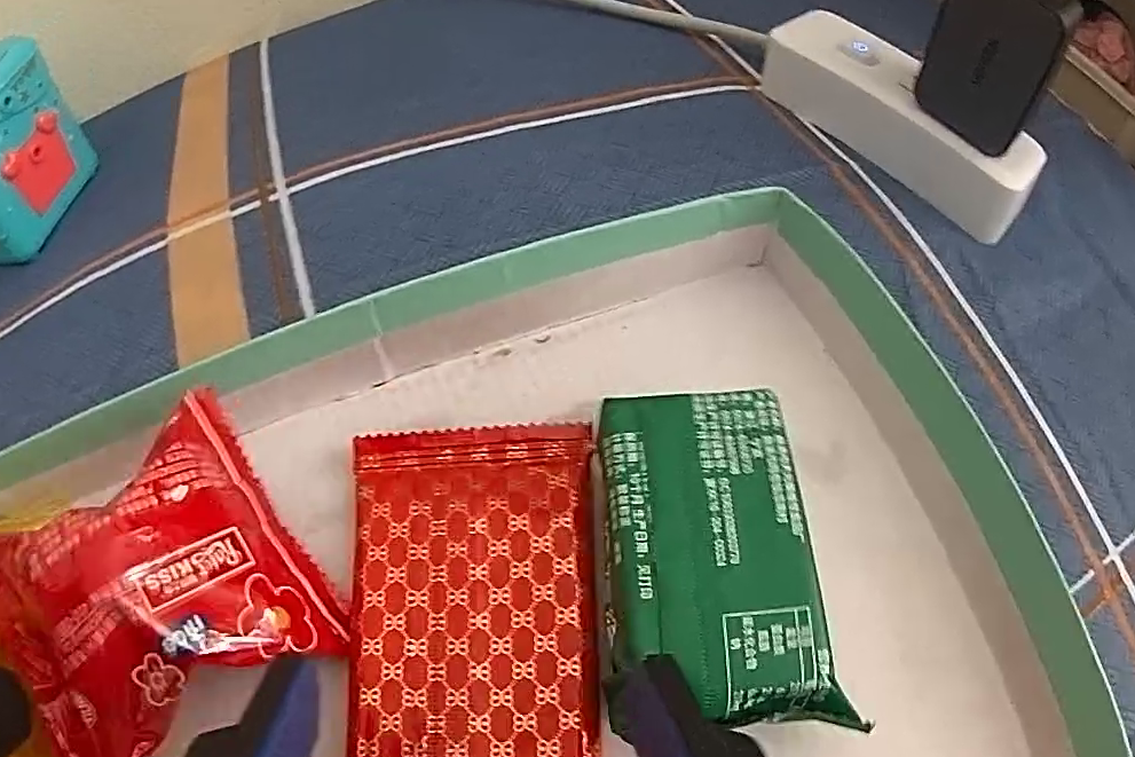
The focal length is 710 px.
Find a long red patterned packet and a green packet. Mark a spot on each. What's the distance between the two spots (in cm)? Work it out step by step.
Long red patterned packet: at (470, 690), depth: about 14.3 cm
Green packet: at (712, 572), depth: about 13.1 cm
Difference across the image: about 5.4 cm
Depth difference = 14.3 - 13.1 = 1.2 cm
Total distance = sqrt(difference across the image^2 + depth difference^2) = sqrt(5.4^2 + 1.2^2) = 5.5 cm
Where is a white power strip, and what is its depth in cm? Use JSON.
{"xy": [845, 80], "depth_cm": 20.0}
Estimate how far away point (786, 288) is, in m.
0.189
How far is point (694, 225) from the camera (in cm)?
17.7
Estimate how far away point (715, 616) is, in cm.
12.8
